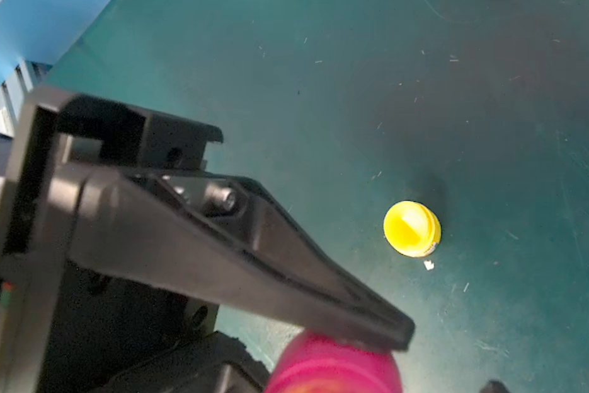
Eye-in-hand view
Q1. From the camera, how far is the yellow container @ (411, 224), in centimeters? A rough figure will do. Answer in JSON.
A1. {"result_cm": 28}

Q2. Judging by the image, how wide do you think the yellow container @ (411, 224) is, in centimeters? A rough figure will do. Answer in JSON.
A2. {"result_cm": 4}

